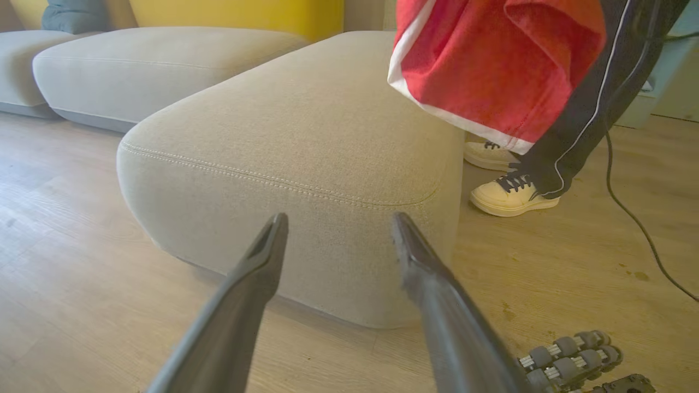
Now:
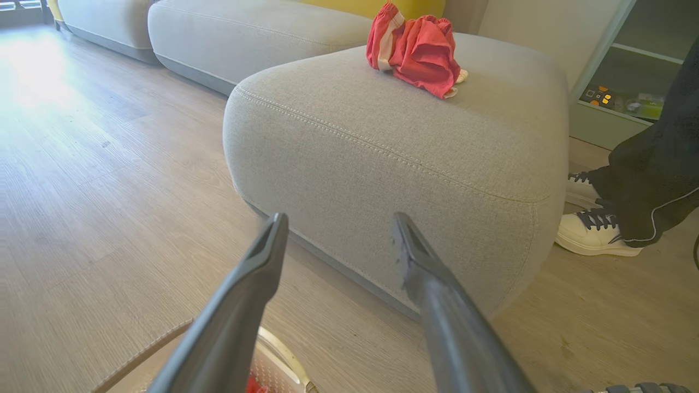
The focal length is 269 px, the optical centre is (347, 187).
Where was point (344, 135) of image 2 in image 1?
[234, 173]
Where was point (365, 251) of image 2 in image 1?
[289, 279]
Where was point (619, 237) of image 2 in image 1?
[536, 193]
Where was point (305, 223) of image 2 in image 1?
[229, 264]
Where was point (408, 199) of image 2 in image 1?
[307, 225]
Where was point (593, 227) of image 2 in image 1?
[512, 189]
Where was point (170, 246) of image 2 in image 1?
[99, 320]
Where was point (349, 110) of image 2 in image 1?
[236, 146]
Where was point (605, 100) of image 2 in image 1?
hidden
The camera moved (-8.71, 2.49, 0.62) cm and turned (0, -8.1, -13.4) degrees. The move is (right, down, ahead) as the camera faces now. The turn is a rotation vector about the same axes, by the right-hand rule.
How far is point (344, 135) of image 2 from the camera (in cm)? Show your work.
Same point in image 1: (234, 173)
Lens distortion: small
Corrected for the turn = (234, 173) rotated by (0, 8.1, 13.4) degrees = (282, 153)
Parallax in x = 282 − 344 = -62 px
Pixels from centre = 282 − 347 = -65 px
Depth = (focal length × move right − pixels from centre × move ahead) / parallax = (269 × (-8.71) − (-65) × 0.62) / (-62) = (-2342.99 − (-40.3)) / (-62) = -2302.69 / (-62) = 37.1 cm
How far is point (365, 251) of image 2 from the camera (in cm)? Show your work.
Same point in image 1: (289, 279)
Lens distortion: small
Corrected for the turn = (289, 279) rotated by (0, 8.1, 13.4) degrees = (308, 265)
Parallax in x = 308 − 365 = -57 px
Pixels from centre = 308 − 347 = -39 px
Depth = (focal length × move right − pixels from centre × move ahead) / parallax = (269 × (-8.71) − (-39) × 0.62) / (-57) = (-2342.99 − (-24.18)) / (-57) = -2318.81 / (-57) = 40.7 cm
